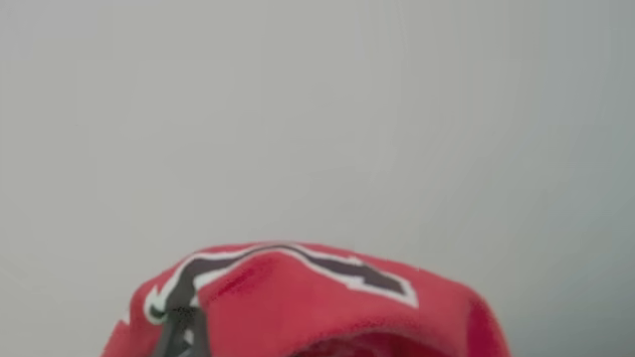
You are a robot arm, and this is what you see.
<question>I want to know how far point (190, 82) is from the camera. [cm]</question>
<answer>Around 38 cm.</answer>
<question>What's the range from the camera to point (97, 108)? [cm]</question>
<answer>Around 37 cm.</answer>
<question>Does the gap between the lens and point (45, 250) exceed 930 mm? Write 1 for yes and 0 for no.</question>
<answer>0</answer>
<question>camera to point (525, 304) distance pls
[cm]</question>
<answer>Around 61 cm.</answer>
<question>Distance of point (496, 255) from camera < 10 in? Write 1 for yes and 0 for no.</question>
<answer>0</answer>
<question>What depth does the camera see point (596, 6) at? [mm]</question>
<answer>Around 467 mm.</answer>
